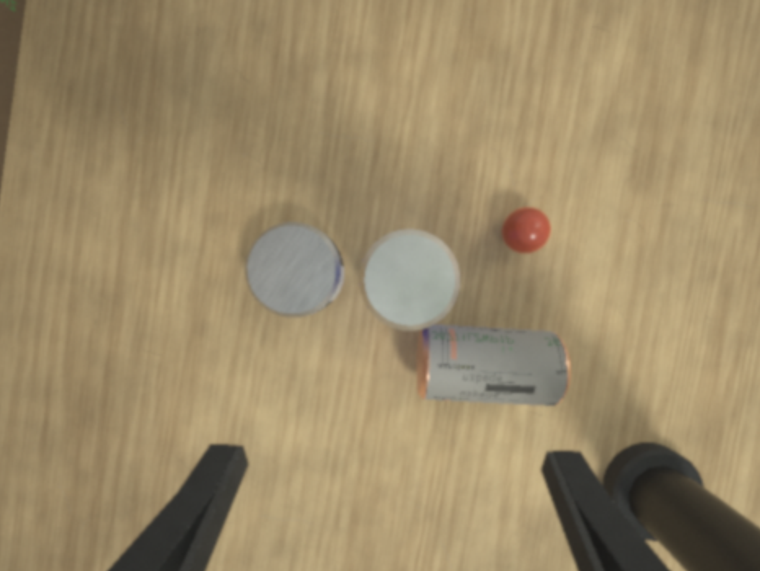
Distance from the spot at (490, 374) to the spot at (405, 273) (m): 0.121
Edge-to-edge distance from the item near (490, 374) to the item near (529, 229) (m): 0.069
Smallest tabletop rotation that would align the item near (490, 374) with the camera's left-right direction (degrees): 3
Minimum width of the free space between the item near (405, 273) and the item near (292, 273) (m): 0.023
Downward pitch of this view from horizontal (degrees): 89
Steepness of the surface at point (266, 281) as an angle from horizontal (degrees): 0
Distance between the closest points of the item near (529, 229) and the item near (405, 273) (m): 0.068
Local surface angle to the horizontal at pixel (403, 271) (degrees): 0
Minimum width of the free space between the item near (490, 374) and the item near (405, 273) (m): 0.011
